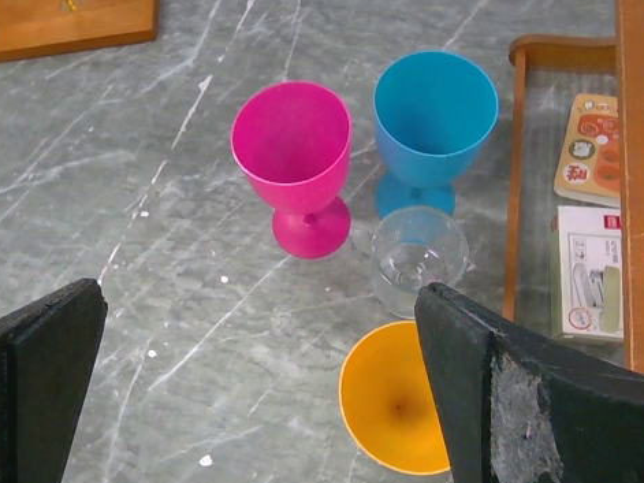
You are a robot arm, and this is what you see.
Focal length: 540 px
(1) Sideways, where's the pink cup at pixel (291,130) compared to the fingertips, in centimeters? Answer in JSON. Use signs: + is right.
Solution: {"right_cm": 1.2}
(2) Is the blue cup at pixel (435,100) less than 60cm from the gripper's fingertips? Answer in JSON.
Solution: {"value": true}
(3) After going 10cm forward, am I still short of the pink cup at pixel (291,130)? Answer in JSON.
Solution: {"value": true}
